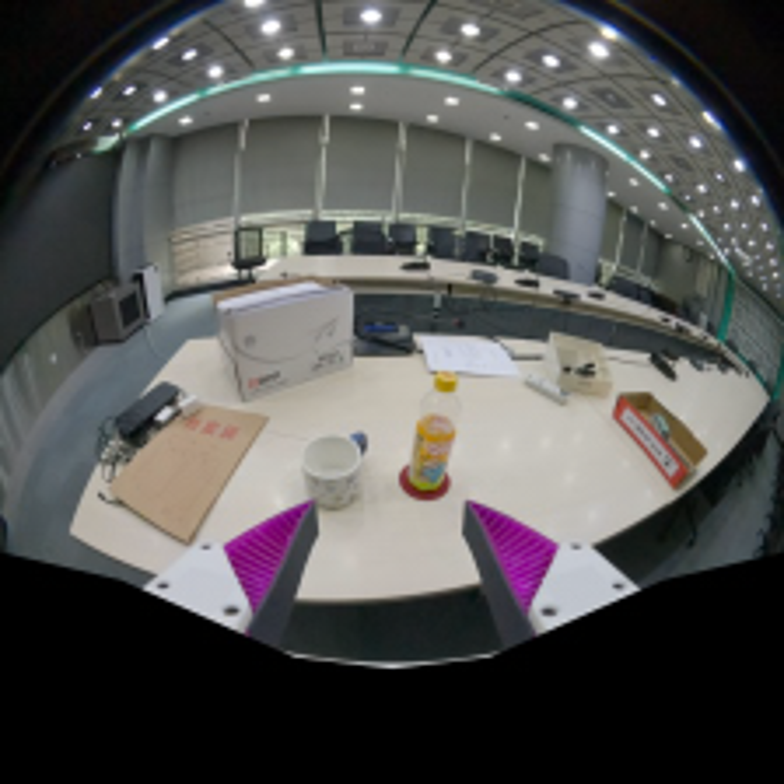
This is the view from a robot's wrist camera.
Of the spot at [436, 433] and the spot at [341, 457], the spot at [436, 433] is higher.
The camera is 416 mm above the table.
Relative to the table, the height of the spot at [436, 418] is 160 mm.
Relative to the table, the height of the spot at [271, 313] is 205 mm.
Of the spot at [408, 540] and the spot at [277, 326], the spot at [408, 540] is lower.
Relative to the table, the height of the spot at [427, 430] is 137 mm.
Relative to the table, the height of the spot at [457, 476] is 0 mm.
